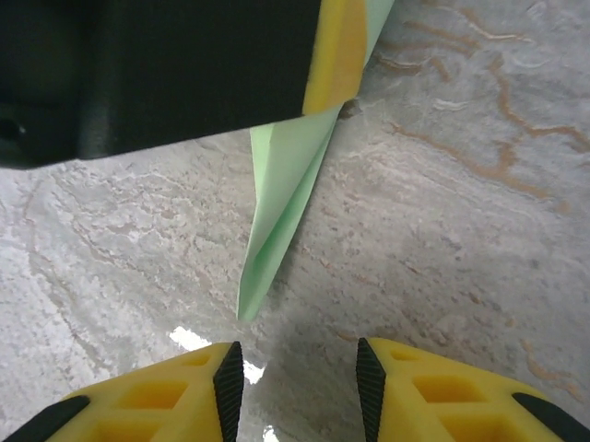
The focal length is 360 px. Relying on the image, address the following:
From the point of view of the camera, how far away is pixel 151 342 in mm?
121

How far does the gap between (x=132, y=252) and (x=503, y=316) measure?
11.8cm

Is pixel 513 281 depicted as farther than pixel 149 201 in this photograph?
No

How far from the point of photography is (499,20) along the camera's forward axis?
0.10 metres

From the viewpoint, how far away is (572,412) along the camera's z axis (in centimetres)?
8.1

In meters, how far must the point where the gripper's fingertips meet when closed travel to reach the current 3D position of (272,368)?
0.02

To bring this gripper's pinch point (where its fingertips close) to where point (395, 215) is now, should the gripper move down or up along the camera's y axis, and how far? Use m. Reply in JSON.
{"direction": "up", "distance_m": 0.037}

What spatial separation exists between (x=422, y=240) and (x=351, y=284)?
0.02 m

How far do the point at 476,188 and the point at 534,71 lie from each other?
0.111 ft

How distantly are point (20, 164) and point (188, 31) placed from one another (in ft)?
0.10

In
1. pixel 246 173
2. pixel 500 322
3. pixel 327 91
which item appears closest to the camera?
pixel 327 91

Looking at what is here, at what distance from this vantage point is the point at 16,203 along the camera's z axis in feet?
0.51

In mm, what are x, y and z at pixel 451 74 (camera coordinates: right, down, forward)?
(43, -41, 100)

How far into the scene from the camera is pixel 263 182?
10.2cm

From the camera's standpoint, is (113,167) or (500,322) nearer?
(500,322)

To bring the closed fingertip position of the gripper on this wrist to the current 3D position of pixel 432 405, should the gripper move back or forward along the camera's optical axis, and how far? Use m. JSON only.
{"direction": "back", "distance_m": 0.034}

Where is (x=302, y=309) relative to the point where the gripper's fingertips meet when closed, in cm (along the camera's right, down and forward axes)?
(0.1, -1.0, 1.2)

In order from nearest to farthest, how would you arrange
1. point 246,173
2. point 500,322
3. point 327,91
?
point 327,91 → point 500,322 → point 246,173

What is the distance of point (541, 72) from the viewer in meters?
0.09

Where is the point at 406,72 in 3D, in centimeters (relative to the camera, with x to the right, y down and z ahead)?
(3.2, -4.3, 10.4)

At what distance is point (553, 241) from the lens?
0.09 meters

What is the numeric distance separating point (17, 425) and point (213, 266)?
10.4cm

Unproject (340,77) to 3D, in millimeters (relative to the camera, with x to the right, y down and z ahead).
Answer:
(9, -29, 72)

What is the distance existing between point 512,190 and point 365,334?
54mm

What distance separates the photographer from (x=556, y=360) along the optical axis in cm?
8.3

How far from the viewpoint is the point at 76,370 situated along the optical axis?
0.13 m

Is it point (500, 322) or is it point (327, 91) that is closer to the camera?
point (327, 91)
